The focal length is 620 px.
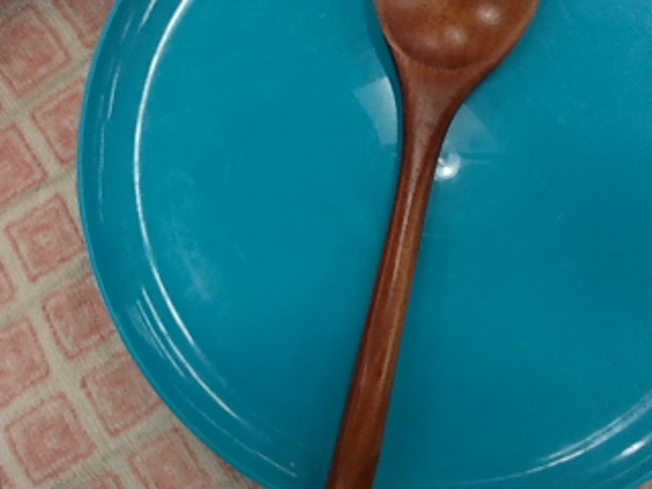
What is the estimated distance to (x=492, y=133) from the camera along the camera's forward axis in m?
0.157

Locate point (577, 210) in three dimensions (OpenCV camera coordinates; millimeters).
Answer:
(60, -8, 155)

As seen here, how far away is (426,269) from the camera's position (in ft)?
0.506

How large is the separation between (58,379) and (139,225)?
1.83 inches

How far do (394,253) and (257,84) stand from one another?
5.6 cm

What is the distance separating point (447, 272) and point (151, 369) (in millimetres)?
75

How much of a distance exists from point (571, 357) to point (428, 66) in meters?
0.078

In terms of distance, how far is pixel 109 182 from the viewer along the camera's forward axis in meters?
0.154

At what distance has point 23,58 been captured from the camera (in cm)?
16.3

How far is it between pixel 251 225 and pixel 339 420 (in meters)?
0.052

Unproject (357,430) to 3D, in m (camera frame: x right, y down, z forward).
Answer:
(0.005, 0.042, 0.140)

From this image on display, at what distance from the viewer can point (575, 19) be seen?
0.523 ft

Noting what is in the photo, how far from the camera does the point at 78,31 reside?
0.163 metres

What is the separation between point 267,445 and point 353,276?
45mm

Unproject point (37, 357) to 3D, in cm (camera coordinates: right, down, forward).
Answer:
(-7.7, 3.0, 16.2)

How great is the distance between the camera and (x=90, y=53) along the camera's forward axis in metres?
0.164

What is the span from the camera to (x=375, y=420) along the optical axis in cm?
14.0

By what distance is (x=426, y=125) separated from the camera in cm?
15.0
